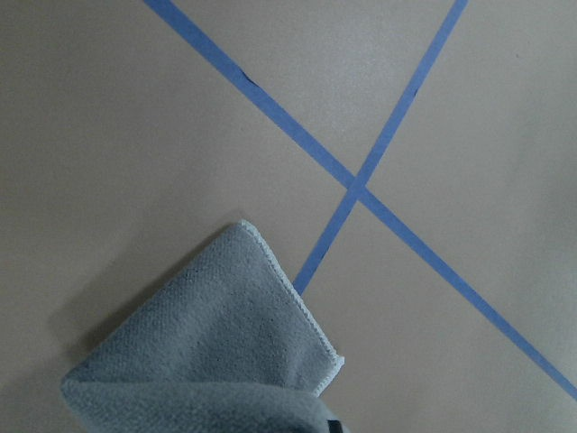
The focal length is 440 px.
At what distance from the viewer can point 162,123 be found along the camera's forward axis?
0.733ft

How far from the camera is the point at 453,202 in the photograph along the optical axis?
13.13 inches

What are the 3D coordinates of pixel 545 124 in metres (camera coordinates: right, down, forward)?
(0.191, -0.080, 0.382)

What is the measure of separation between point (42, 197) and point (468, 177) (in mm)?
277

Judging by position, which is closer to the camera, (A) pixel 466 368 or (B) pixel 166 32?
(B) pixel 166 32

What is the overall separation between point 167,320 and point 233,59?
143mm

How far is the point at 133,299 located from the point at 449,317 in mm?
229

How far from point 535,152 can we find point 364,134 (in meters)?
0.180

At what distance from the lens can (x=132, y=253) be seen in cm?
22.1

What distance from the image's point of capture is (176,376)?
0.226 meters

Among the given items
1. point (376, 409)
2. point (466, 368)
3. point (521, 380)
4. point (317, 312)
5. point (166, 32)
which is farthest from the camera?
point (521, 380)

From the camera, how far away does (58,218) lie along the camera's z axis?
20.3 centimetres

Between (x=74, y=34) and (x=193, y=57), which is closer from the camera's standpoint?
(x=74, y=34)

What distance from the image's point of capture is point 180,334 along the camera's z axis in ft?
0.744

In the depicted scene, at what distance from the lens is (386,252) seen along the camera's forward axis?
304 millimetres

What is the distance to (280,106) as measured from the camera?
0.255 meters

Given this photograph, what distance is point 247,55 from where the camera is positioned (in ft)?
0.797

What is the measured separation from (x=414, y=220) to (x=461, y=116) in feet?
0.288

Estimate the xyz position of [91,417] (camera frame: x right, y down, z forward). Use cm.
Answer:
(-10.5, 9.0, 19.6)

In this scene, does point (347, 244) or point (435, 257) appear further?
point (435, 257)

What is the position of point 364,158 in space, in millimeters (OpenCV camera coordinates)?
(25, -38, 288)

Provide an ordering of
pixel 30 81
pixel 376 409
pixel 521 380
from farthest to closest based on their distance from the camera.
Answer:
pixel 521 380 → pixel 376 409 → pixel 30 81

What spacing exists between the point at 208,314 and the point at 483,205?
0.750ft
